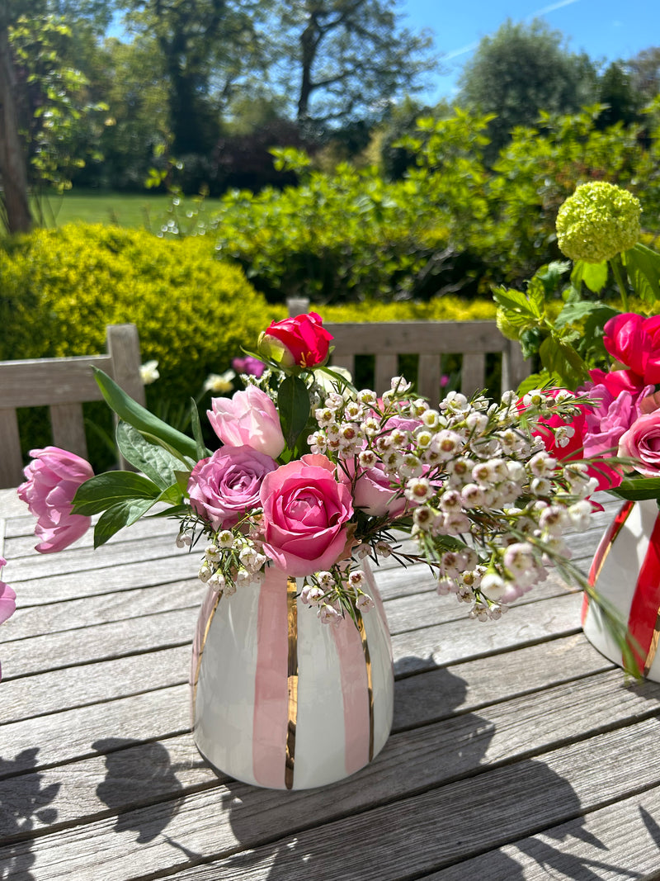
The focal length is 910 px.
the flower arrangement at [340, 480] observed depth:
27 in.
estimated 3D distance, the flower arrangement at [340, 480] to the spot at [596, 234]:
15 in.
estimated 3D distance, the spot at [586, 746] to the spot at [507, 741]:
3 in.
camera-nearest of the spot at [327, 646] and the spot at [596, 234]:
The spot at [327, 646].
the spot at [586, 746] distance from lens:
32 in.
estimated depth of the spot at [507, 741]:
32 in.
